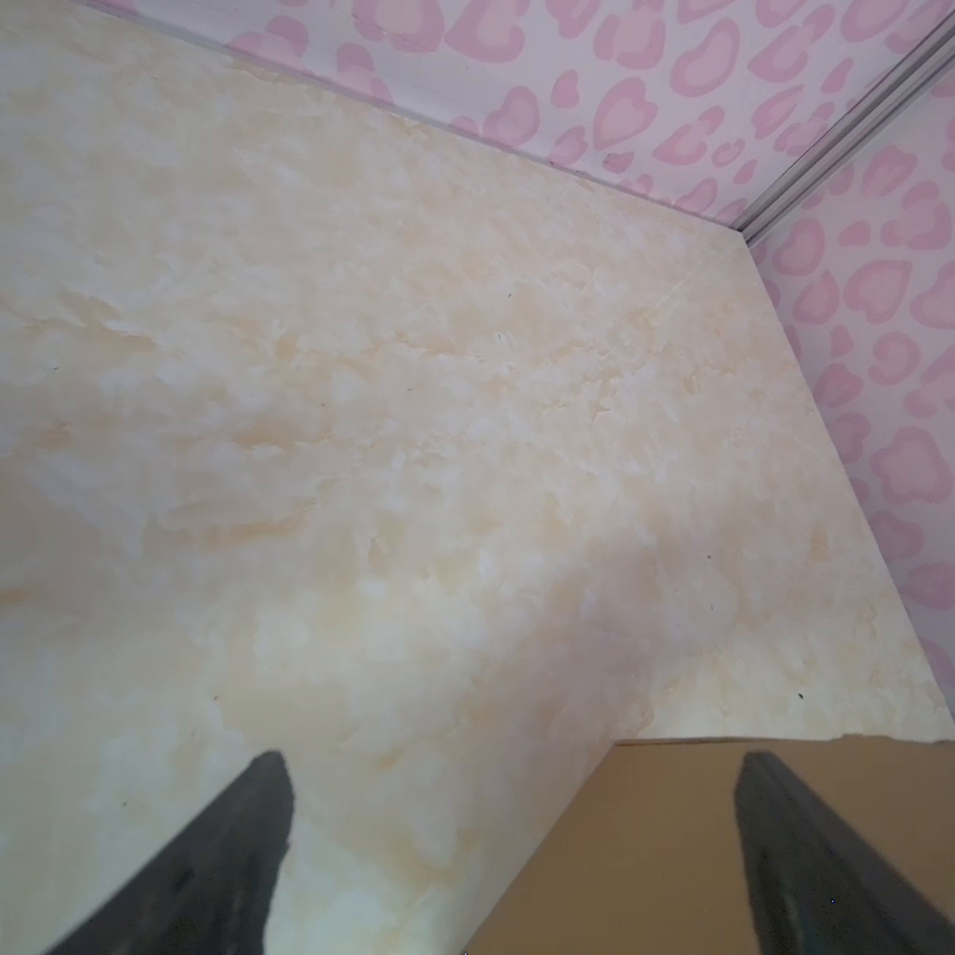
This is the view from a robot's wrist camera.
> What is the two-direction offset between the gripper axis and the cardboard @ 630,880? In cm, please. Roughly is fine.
Move the gripper 5 cm right and 17 cm down.
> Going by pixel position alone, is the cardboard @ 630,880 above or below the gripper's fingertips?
The cardboard @ 630,880 appears below the gripper's fingertips in the 2D image.
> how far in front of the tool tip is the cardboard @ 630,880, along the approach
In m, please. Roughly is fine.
Still 0.07 m.
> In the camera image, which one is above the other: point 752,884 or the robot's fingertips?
In the camera image, the robot's fingertips are above point 752,884.
